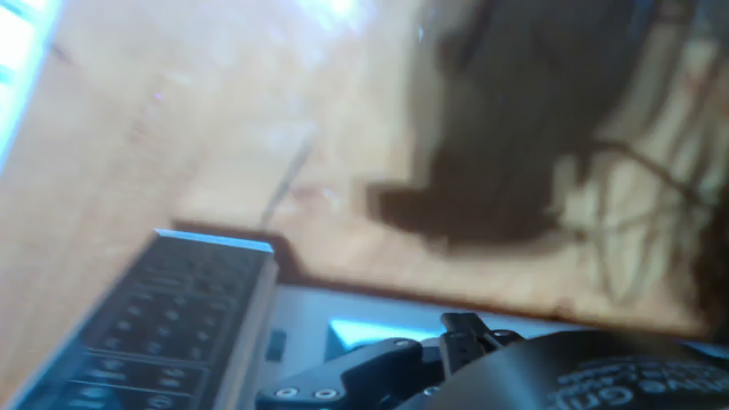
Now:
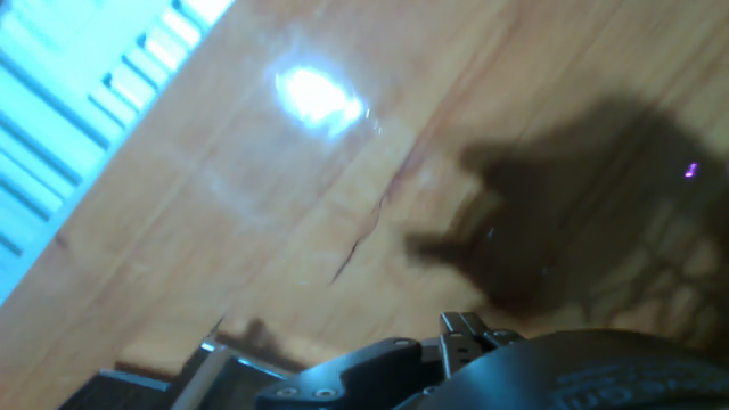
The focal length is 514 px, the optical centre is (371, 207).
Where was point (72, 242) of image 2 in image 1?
[74, 53]
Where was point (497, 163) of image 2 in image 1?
out of view
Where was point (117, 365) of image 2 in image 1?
[175, 223]
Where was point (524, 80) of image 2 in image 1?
out of view
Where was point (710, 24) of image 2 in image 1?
out of view
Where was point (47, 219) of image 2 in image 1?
[31, 21]
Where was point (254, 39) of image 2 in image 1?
out of view
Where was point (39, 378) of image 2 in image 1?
[74, 253]
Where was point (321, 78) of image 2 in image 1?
out of view
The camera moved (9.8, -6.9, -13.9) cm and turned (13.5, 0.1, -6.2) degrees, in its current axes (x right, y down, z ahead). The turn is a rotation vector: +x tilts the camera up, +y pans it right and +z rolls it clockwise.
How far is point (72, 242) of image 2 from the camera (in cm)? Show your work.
Same point in image 1: (74, 53)
Lens distortion: small
Corrected for the turn = (74, 53) rotated by (-13.5, -0.1, 6.2) degrees = (98, 149)
Disparity in y = 149 - 242 = -93 px
Pixels from centre = 149 - 207 = -58 px
Depth = (focal length × move down - pixels from centre × move ahead) / disparity = (514 × (-6.9) - (-58) × (-13.9)) / (-93) = (-3546.6 - 806.2) / (-93) = -4352.8 / (-93) = 46.8 cm
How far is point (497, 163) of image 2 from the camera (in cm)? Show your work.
Same point in image 1: out of view, so can't triangulate
Depth by eye ≈ 46.0 cm
